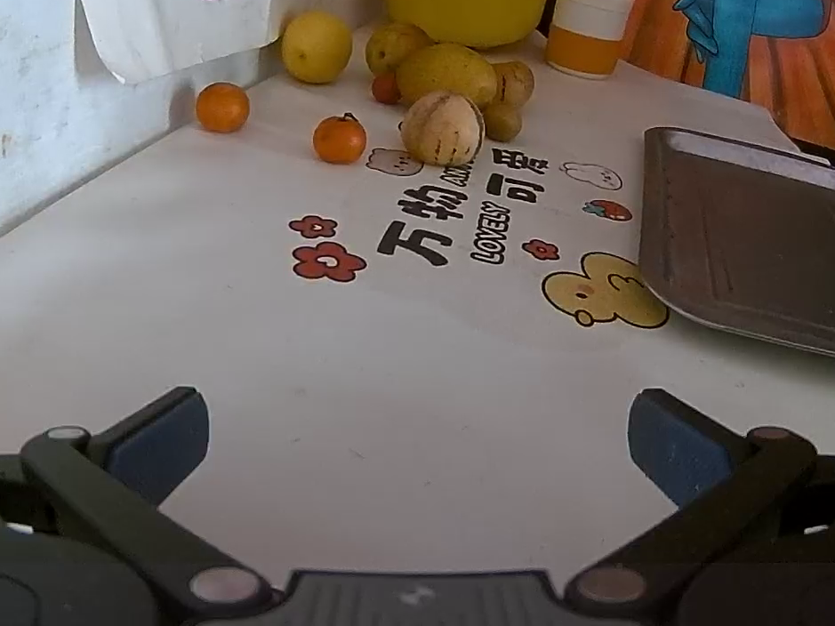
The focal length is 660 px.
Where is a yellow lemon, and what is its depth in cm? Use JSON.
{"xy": [317, 47], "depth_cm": 47.1}
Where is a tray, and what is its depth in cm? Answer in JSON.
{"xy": [787, 249], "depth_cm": 36.1}
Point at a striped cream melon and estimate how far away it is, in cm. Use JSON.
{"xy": [442, 127], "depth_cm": 36.8}
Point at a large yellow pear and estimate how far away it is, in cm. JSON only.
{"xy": [445, 74], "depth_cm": 43.5}
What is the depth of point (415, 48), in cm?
48.8
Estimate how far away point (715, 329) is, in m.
0.272
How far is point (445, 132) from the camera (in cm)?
36.9
